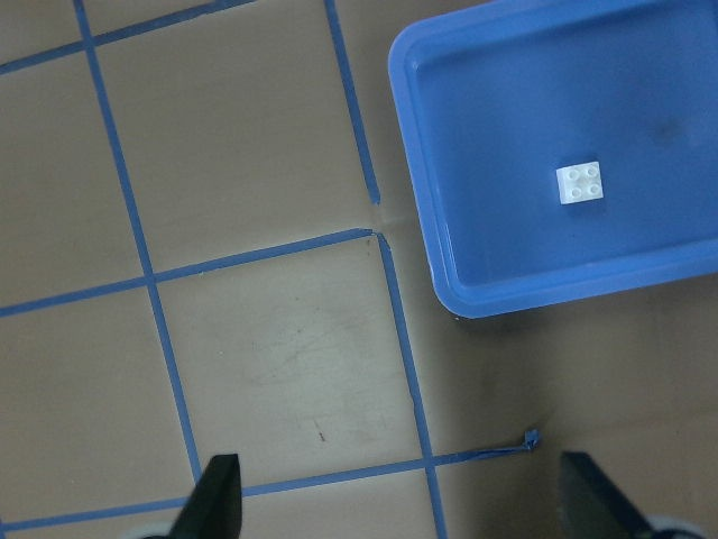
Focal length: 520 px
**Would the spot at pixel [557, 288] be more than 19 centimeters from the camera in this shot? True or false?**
True.

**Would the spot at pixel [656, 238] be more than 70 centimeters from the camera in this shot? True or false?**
False.

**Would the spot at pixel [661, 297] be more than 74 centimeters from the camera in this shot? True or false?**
False.

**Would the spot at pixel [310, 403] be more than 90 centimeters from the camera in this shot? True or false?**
False.

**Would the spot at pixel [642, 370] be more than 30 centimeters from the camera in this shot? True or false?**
True.

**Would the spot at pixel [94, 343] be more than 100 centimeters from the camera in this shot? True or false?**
False.

